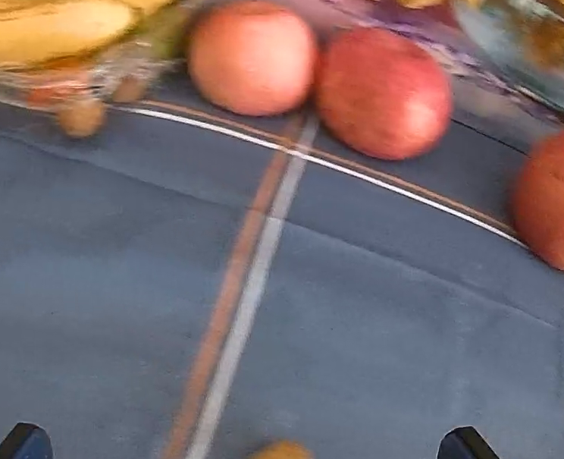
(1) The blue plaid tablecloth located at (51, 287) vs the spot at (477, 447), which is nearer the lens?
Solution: the spot at (477, 447)
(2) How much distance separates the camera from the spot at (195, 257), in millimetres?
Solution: approximately 209 millimetres
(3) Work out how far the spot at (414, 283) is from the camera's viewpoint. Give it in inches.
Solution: approximately 8.8 inches
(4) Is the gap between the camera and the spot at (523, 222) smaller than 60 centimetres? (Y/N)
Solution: Y
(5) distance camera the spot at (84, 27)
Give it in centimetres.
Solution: approximately 20.4 centimetres
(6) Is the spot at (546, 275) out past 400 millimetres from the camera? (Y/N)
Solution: N
